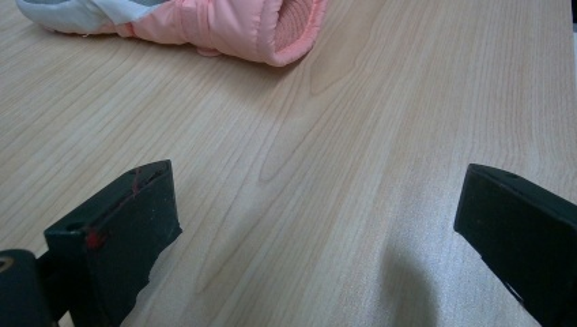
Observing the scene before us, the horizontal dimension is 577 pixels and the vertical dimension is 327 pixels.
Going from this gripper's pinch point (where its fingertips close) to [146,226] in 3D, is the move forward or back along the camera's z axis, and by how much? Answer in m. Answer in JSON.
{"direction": "back", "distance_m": 0.038}

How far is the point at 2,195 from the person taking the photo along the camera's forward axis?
131 millimetres

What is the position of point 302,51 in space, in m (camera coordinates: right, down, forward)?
(0.008, -0.063, 0.165)

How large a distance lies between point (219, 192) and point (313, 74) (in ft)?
0.286

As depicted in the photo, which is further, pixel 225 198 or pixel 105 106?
pixel 105 106

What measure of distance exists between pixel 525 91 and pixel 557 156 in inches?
1.64

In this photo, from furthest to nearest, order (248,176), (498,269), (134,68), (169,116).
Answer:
(134,68), (169,116), (248,176), (498,269)

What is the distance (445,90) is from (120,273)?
16.6 centimetres

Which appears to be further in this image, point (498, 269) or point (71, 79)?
point (71, 79)

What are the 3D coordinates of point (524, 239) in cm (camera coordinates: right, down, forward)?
(5.4, 1.7, 6.7)

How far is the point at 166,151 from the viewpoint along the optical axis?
0.464ft

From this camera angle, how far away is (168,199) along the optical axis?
8.7 cm

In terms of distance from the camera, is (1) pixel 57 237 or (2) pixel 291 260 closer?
(1) pixel 57 237

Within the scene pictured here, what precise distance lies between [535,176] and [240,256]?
0.131m

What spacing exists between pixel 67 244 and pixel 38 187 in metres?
0.106

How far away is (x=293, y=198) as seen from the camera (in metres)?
0.126

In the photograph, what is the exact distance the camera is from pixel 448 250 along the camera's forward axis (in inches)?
4.41

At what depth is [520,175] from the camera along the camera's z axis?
12.9 cm

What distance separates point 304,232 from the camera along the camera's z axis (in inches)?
4.64

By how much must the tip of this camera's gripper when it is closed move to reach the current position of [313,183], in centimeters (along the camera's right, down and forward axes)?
(0.1, 0.1, 1.6)

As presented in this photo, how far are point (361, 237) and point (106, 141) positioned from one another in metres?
0.129

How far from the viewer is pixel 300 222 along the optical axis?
120 millimetres

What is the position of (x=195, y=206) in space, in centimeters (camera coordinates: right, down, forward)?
(-4.0, 1.8, 12.5)

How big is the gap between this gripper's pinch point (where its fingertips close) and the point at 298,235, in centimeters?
2.2

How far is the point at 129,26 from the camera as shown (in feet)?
0.569

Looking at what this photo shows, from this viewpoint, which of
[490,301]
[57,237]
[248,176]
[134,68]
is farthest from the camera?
[134,68]

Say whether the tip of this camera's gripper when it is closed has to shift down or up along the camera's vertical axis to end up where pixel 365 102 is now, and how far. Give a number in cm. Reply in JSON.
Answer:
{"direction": "up", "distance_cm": 3.9}
